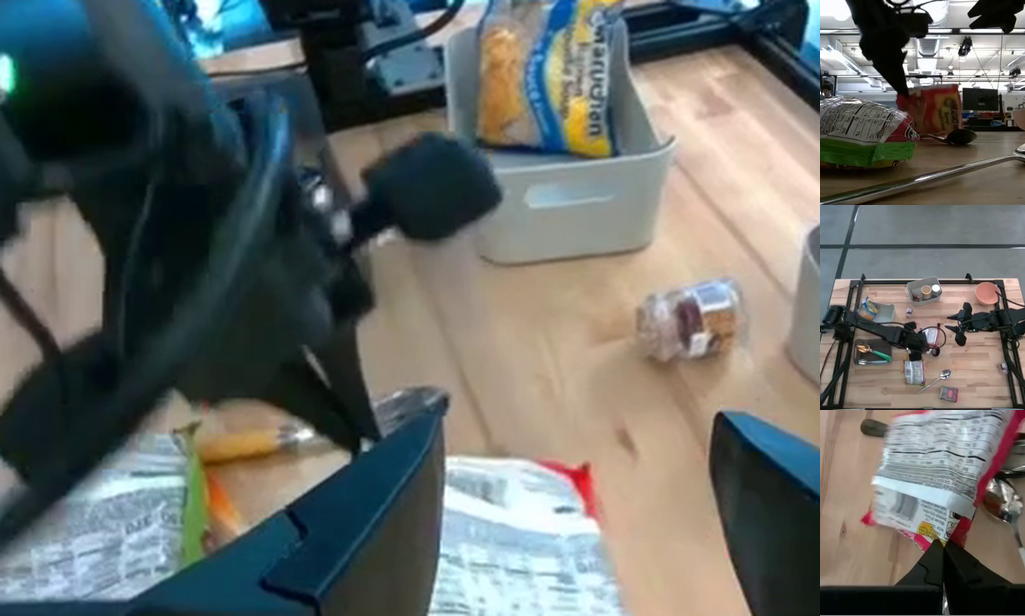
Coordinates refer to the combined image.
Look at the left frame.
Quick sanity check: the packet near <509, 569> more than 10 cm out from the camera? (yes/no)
Yes

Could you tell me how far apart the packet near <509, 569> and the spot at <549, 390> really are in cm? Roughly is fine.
Around 13 cm

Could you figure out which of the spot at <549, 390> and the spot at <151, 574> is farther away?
The spot at <549, 390>

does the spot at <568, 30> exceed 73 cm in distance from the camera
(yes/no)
No

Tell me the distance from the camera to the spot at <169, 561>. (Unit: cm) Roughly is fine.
Around 33 cm

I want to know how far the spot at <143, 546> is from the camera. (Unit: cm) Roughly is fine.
Around 34 cm

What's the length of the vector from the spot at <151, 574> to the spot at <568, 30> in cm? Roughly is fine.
Around 42 cm

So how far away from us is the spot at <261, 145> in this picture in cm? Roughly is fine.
Around 23 cm

